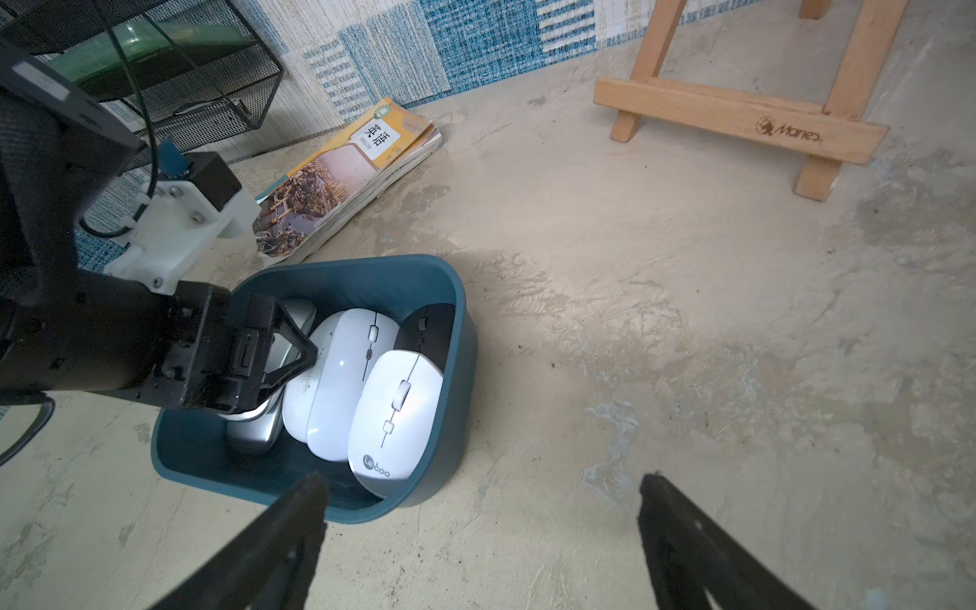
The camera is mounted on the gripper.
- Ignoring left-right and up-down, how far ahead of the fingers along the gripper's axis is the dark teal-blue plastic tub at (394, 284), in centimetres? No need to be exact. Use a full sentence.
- The approach depth from the fingertips to the dark teal-blue plastic tub at (394, 284) is about 20 centimetres.
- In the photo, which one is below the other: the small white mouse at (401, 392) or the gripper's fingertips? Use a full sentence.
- In the photo, the gripper's fingertips are below the small white mouse at (401, 392).
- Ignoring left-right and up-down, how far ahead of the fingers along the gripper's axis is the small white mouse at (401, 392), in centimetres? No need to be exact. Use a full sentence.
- The approach depth from the fingertips to the small white mouse at (401, 392) is about 10 centimetres.
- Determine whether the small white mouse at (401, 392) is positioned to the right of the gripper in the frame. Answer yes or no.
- No
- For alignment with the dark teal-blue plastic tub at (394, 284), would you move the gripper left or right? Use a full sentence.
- The lateral correction needed for the dark teal-blue plastic tub at (394, 284) is to the left.
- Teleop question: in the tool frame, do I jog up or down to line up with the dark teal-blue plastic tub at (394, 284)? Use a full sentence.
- In the tool frame, pointing straight at the dark teal-blue plastic tub at (394, 284) requires the gripper to move down.
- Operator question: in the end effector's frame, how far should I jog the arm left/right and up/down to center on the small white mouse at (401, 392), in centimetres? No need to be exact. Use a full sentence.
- The sideways and vertical offset from the gripper's axis to the small white mouse at (401, 392) is 5 centimetres to the left and 5 centimetres down.
